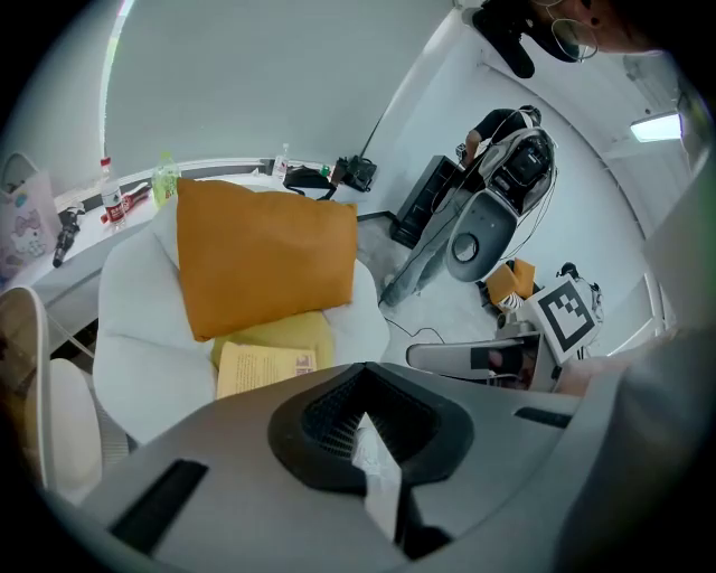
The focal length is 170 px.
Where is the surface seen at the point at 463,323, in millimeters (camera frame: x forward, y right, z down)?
(1430, 978, 372)

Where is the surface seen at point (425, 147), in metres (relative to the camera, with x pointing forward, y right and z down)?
(1.705, 0.827, -1.742)

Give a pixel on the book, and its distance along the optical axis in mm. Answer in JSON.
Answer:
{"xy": [266, 367], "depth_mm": 350}

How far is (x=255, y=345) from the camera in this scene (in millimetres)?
399

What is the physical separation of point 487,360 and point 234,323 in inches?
18.96

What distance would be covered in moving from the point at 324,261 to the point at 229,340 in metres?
0.339

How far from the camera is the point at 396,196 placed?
7.232ft

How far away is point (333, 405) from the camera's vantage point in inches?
2.91

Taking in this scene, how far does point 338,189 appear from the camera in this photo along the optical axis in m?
1.149

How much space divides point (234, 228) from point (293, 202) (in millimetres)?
170

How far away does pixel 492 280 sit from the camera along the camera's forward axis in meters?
2.078

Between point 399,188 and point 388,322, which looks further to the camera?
point 399,188

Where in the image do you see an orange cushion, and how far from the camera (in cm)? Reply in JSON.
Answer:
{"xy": [263, 252], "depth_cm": 35.1}

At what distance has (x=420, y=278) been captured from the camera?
1239 mm

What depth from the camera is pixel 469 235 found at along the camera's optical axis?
0.821m

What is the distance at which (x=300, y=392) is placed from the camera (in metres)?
0.070

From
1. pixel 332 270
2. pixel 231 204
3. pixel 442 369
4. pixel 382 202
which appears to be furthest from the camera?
pixel 382 202

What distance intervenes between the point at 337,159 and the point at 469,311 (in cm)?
193.1

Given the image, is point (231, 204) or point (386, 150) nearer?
point (231, 204)
